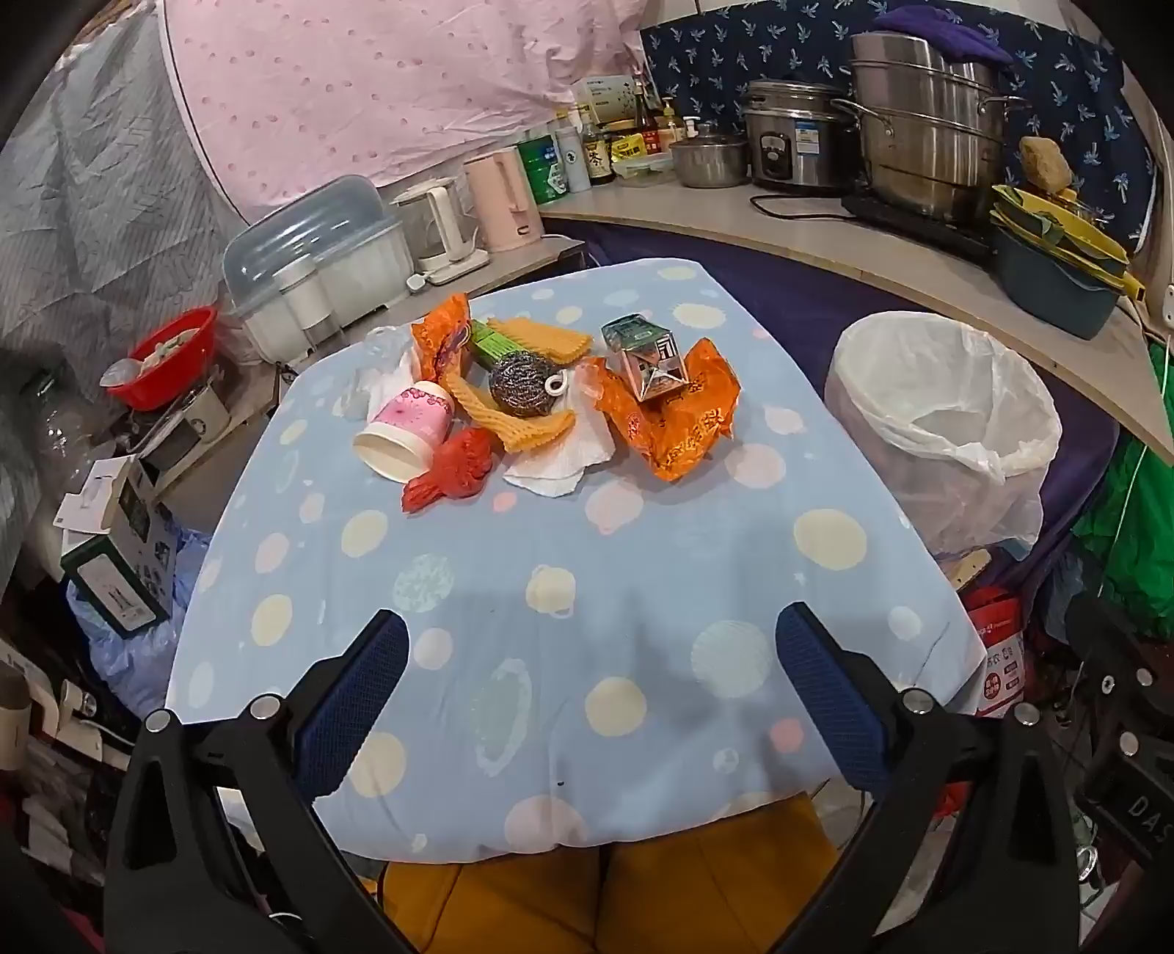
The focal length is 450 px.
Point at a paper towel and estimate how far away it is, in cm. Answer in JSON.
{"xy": [566, 456], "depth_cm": 35.0}
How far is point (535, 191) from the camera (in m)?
0.98
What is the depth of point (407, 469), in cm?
37.8
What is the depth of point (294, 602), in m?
0.31
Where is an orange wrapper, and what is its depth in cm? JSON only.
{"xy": [679, 430], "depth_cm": 32.7}
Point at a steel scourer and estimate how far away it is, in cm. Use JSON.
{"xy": [519, 387], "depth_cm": 37.2}
